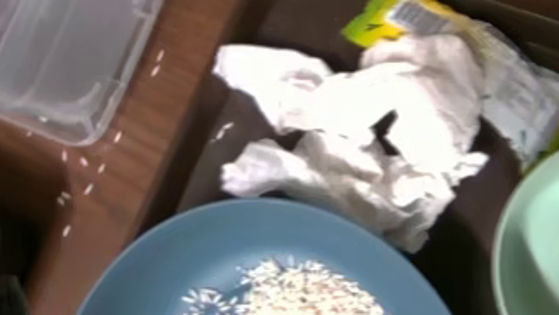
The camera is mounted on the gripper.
I need to know if the surface at (544, 282) is closer than 10 centimeters to the camera. Return a boolean. False
Which is the more distant of the tissue seen at (352, 127) and the surface at (187, 157)? The surface at (187, 157).
Which is closer to where the photo was taken from, the surface at (39, 187) or the surface at (147, 300)? The surface at (147, 300).
So how far away from us is the surface at (18, 173) in this picture? 36.2 centimeters.
